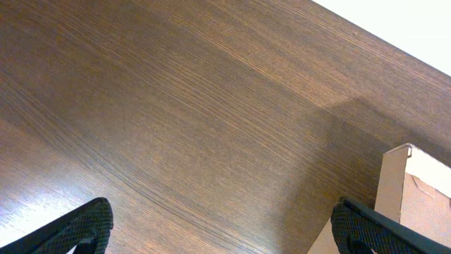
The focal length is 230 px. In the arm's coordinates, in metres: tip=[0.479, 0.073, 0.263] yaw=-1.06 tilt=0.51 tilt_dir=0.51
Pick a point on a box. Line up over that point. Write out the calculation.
Box: pixel (416, 190)
Spot straight below the gripper: (225, 157)
Offset right in the picture ~ 0.269 m
Offset up in the picture ~ -0.041 m
Picture right, in the arm's axes = (cos(yaw), sin(yaw)) = (cos(-1.06), sin(-1.06)) = (0.489, -0.872)
Picture up, in the arm's axes = (-sin(yaw), cos(yaw)) = (0.872, 0.489)
Move = offset right * picture right + offset up * picture up = 0.269 * (0.489, -0.872) + (-0.041) * (0.872, 0.489) = (0.096, -0.255) m
Goal = tip + move = (0.479, 0.073) + (0.096, -0.255) = (0.575, -0.182) m
Distance to move = sqrt(0.096**2 + (-0.255)**2) = 0.272 m
Lined up before the move (within 0.02 m)? 0.272 >= 0.02, so no
